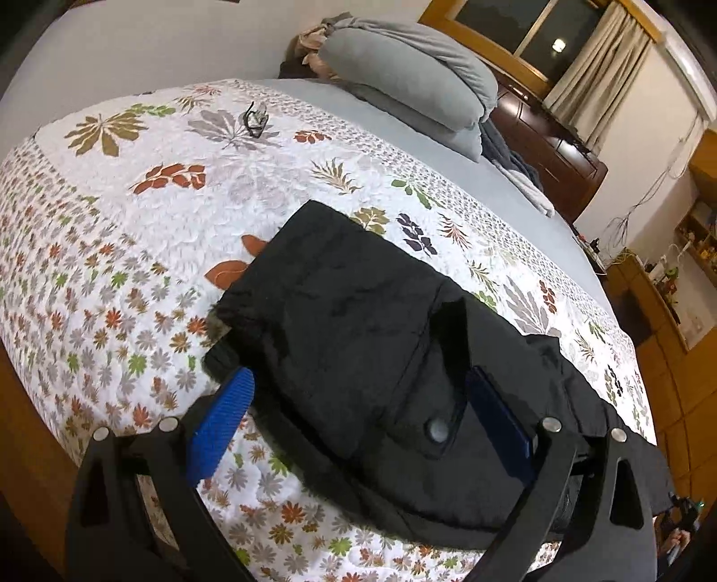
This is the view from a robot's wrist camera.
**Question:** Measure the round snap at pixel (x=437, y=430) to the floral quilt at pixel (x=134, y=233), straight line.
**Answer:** 26.1 cm.

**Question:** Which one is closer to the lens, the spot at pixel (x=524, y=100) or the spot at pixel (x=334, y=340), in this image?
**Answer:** The spot at pixel (x=334, y=340).

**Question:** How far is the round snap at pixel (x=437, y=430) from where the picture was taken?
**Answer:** 14.4 cm.

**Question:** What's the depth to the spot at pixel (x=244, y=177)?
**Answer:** 27.3 cm.

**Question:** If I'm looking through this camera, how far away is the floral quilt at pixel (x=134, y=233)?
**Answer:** 16.1 cm.

